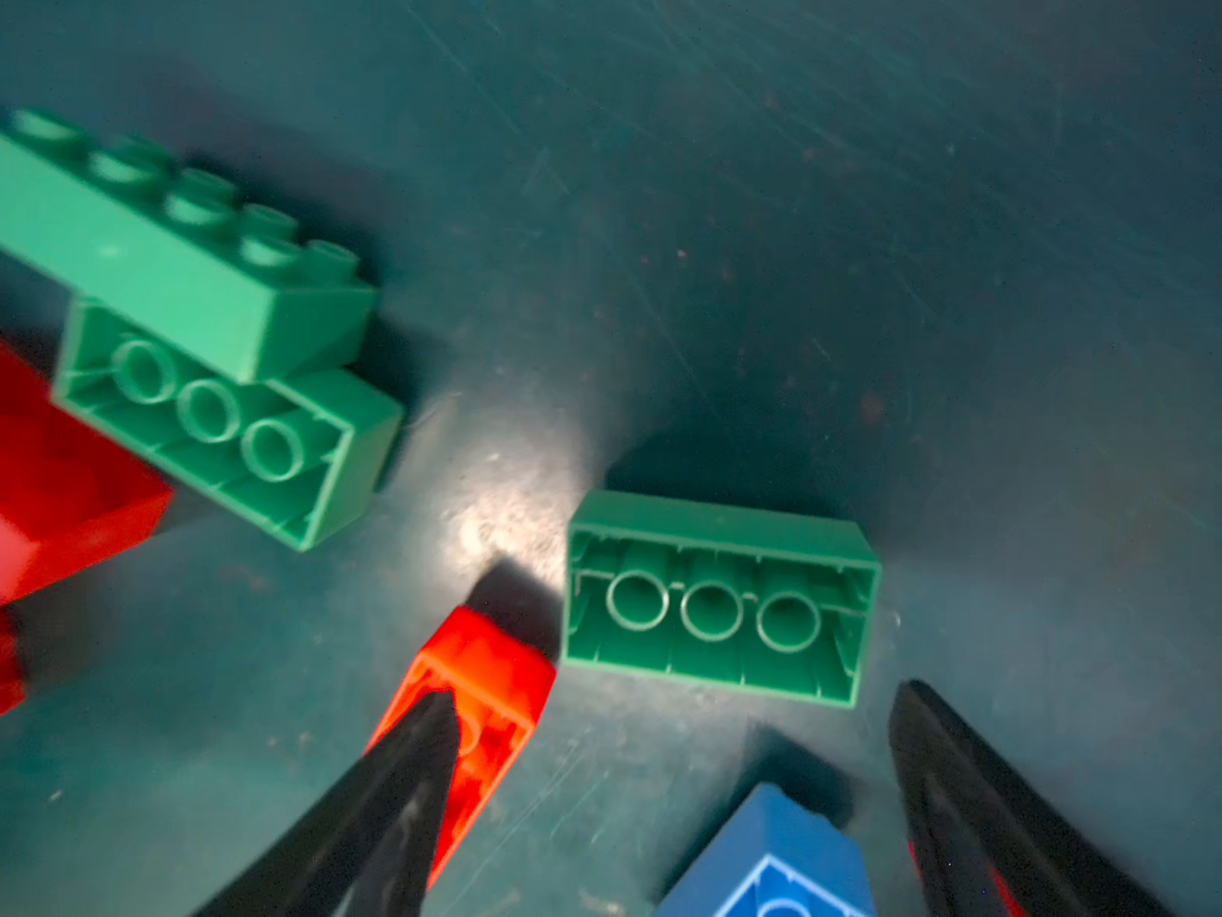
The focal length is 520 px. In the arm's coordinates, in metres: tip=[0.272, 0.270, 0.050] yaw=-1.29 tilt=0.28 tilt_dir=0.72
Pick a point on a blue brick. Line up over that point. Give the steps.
Blue brick: pixel (777, 867)
Going straight down, the gripper lands at: (655, 659)
Gap right in the picture ≈ 0.029 m
Gap up in the picture ≈ -0.052 m
Picture right, in the arm's axes = (cos(yaw), sin(yaw)) = (cos(-1.29), sin(-1.29)) = (0.277, -0.961)
Picture up, in the arm's axes = (-sin(yaw), cos(yaw)) = (0.961, 0.277)
Move = gap right · picture right + gap up · picture up = 0.029 · (0.277, -0.961) + (-0.052) · (0.961, 0.277) = (-0.042, -0.042) m
Goal = tip + move = (0.272, 0.270) + (-0.042, -0.042) = (0.230, 0.228) m
Distance to move = √((-0.042)² + (-0.042)²) = 0.059 m
Lined up before moving (within 0.02 m)? 0.059 ≥ 0.02, so no
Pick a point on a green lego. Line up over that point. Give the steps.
Green lego: pixel (731, 597)
Going straight down, the gripper lands at: (655, 659)
Gap right in the picture ≈ 0.016 m
Gap up in the picture ≈ 0.013 m
Picture right, in the arm's axes = (cos(yaw), sin(yaw)) = (cos(-1.29), sin(-1.29)) = (0.277, -0.961)
Picture up, in the arm's axes = (-sin(yaw), cos(yaw)) = (0.961, 0.277)
Move = gap right · picture right + gap up · picture up = 0.016 · (0.277, -0.961) + 0.013 · (0.961, 0.277) = (0.017, -0.012) m
Goal = tip + move = (0.272, 0.270) + (0.017, -0.012) = (0.289, 0.258) m
Distance to move = √(0.017² + (-0.012)²) = 0.021 m
Lined up before moving (within 0.02 m)? 0.021 ≥ 0.02, so no
